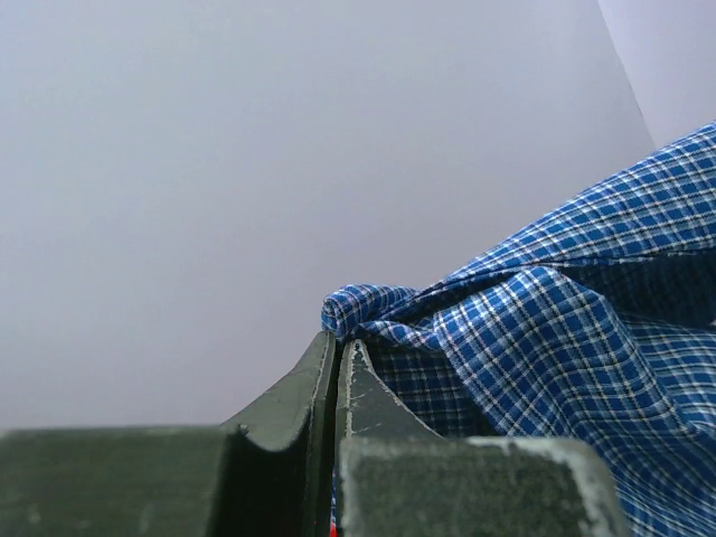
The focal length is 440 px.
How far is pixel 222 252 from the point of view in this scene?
0.60 m

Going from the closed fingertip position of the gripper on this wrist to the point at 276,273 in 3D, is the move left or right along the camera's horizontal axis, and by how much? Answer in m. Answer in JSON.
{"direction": "left", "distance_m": 0.118}

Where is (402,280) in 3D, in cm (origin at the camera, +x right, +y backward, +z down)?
(5.8, -68.9, 1.3)

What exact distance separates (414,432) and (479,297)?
0.07 metres

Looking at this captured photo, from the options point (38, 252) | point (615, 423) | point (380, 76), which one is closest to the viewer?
point (615, 423)

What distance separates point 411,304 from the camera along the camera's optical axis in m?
0.14

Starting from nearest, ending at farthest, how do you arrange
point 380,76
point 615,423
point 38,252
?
1. point 615,423
2. point 38,252
3. point 380,76

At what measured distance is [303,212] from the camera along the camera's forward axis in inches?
25.08

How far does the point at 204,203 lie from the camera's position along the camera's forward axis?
1.940 ft

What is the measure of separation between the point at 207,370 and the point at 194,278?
0.13 meters

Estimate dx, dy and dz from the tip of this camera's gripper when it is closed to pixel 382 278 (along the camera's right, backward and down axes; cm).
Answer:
(3.4, -53.0, -1.5)

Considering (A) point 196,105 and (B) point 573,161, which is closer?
(A) point 196,105

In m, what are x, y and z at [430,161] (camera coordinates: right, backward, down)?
(0.104, -0.701, -0.178)

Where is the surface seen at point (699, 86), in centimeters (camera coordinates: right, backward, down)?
(56.6, -73.0, -31.4)

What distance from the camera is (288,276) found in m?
0.63

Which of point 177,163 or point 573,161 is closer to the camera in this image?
point 177,163

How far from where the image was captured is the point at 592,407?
0.13m

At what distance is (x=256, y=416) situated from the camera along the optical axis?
79mm

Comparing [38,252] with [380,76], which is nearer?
[38,252]

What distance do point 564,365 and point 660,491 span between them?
0.05 m

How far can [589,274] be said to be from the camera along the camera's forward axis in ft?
0.44

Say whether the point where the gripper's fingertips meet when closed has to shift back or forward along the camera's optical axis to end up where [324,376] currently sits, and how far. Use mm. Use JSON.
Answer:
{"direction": "back", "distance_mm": 46}

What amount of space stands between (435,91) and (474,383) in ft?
2.18

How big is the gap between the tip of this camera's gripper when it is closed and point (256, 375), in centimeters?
50.9

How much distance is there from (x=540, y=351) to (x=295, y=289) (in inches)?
20.83

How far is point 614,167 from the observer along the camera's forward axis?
80.8 cm

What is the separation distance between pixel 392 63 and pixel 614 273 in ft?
2.07
